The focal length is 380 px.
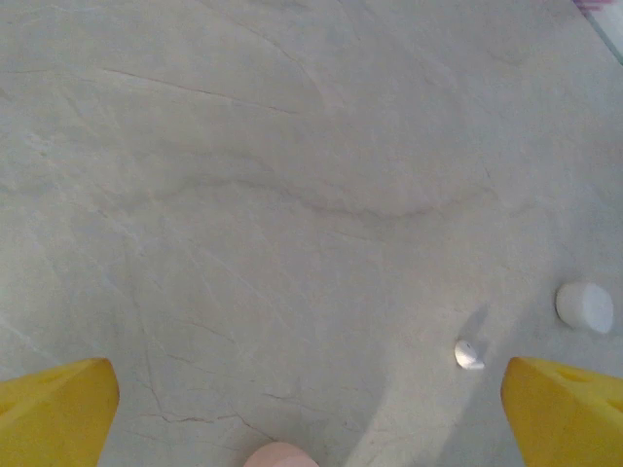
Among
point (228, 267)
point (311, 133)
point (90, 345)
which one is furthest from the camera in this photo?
point (311, 133)

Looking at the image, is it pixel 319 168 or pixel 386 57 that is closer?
pixel 319 168

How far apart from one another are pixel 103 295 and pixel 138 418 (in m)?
0.06

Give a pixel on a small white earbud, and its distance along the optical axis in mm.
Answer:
(469, 355), 266 mm

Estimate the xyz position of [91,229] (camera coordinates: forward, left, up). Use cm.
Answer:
(16.4, 9.2, 0.2)

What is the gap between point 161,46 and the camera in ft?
0.61

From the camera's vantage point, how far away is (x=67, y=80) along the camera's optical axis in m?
0.16

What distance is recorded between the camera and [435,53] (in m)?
0.29

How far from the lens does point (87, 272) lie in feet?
0.53

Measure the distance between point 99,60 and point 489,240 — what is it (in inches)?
11.24

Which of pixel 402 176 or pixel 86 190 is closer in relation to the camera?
pixel 86 190

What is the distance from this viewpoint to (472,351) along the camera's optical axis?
0.27m

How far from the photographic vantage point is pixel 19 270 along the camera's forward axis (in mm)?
150

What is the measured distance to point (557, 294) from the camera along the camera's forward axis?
34.9 centimetres

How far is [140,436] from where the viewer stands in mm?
167

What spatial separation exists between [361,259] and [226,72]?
5.18 inches

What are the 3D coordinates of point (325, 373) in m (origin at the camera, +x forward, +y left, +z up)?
(0.217, -0.011, -0.079)

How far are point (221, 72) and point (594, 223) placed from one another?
1.332 ft
